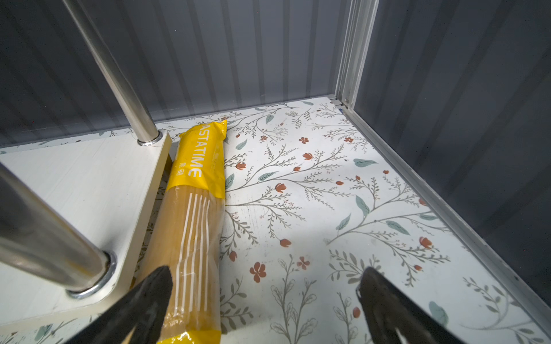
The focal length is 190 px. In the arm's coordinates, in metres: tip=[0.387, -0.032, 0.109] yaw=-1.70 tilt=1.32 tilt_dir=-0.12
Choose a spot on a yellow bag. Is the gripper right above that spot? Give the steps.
Yellow bag: pixel (194, 208)
Where the gripper would land: (270, 329)
Gap right in the image ≈ -0.075 m
Gap up in the image ≈ 0.089 m
Image right, in the arm's axes = (cos(yaw), sin(yaw)) = (cos(-1.70), sin(-1.70)) = (-0.129, -0.992)
Image up, in the arm's axes = (-sin(yaw), cos(yaw)) = (0.992, -0.129)
Move = gap right × image right + gap up × image up = -0.075 × (-0.129, -0.992) + 0.089 × (0.992, -0.129) = (0.098, 0.063) m
New position = tip + move = (0.387, -0.032) + (0.098, 0.063) = (0.485, 0.031) m
Length of the move = √(0.098² + 0.063²) = 0.117 m
Lined up (within 0.02 m)? 0.117 ≥ 0.02, so no
